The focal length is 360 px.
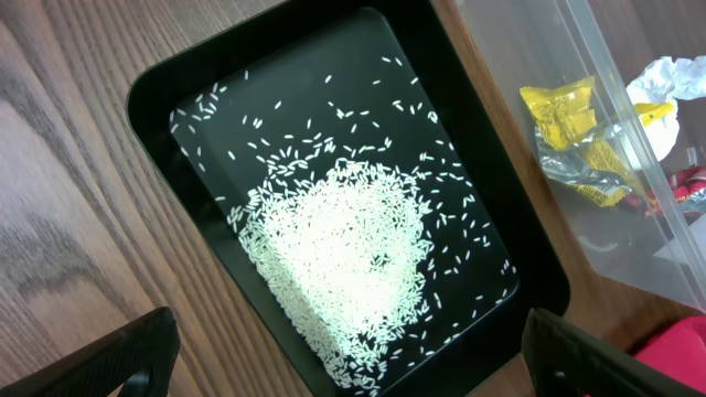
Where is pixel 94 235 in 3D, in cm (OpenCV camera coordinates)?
(-15.9, 2.2, 21.8)

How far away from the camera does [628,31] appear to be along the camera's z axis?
1.000ft

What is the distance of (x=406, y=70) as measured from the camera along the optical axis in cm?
25.7

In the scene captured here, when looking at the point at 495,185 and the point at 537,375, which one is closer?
the point at 537,375

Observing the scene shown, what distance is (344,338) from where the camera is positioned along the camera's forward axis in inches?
9.98

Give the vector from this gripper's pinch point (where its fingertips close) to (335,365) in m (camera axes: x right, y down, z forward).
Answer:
(-0.012, 0.084, 0.158)

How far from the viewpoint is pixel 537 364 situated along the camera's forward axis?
8.8 cm

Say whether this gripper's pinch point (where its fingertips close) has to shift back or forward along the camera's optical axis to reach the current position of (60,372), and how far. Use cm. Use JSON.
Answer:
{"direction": "back", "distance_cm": 3.4}

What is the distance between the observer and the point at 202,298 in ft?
0.768

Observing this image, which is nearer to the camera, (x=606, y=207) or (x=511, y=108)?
(x=606, y=207)

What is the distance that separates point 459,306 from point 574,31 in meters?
0.195

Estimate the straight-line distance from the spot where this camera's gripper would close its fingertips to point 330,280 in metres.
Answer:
0.155

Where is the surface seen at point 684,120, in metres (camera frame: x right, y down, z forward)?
(0.302, -0.072, 0.323)

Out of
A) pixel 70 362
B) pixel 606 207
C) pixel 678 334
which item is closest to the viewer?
pixel 70 362

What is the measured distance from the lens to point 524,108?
0.276 metres

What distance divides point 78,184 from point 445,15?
271mm

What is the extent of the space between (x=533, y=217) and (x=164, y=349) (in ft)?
0.760

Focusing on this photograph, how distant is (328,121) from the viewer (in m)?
0.245

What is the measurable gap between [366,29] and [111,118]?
0.175 m

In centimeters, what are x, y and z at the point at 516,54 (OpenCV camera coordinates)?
(10.9, -9.7, 23.8)

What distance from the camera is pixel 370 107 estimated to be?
0.251 meters

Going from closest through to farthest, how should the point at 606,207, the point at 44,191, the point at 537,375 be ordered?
the point at 537,375 < the point at 44,191 < the point at 606,207

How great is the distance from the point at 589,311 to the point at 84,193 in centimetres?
39.4

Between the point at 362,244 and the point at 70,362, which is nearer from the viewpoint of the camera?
the point at 70,362

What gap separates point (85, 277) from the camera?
0.218 meters

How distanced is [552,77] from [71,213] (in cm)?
30.6

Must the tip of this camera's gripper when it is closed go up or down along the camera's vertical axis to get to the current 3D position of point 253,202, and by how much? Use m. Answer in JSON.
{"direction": "up", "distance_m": 0.032}
